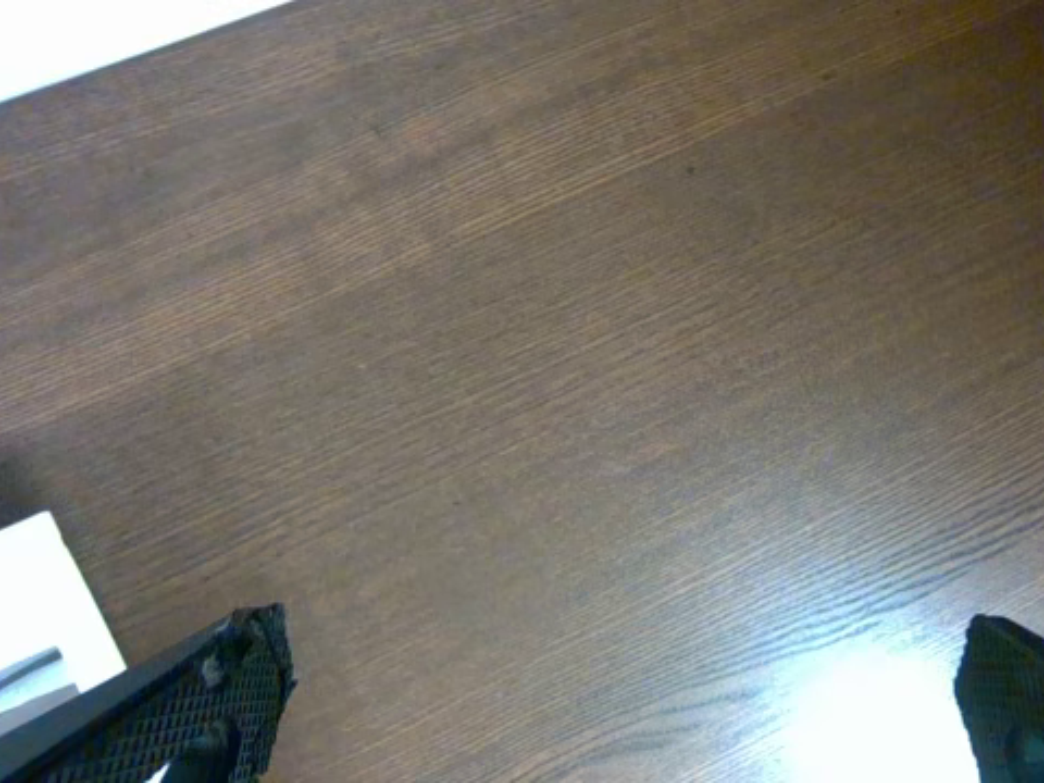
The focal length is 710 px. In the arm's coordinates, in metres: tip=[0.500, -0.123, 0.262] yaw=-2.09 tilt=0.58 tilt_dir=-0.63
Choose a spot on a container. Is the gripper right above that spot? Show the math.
Container: at (5, 610)
Spot straight below the gripper: (581, 535)
Gap right in the image ≈ -0.254 m
Gap up in the image ≈ -0.032 m
Image right, in the arm's axes = (cos(yaw), sin(yaw)) = (cos(-2.09), sin(-2.09)) = (-0.496, -0.868)
Image up, in the arm's axes = (-sin(yaw), cos(yaw)) = (0.868, -0.496)
Move = gap right × image right + gap up × image up = -0.254 × (-0.496, -0.868) + (-0.032) × (0.868, -0.496) = (0.098, 0.236) m
Target = tip + move = (0.500, -0.123) + (0.098, 0.236) = (0.598, 0.113) m
Distance to move = √(0.098² + 0.236²) = 0.256 m
Lined up (within 0.02 m)? 0.256 ≥ 0.02, so no
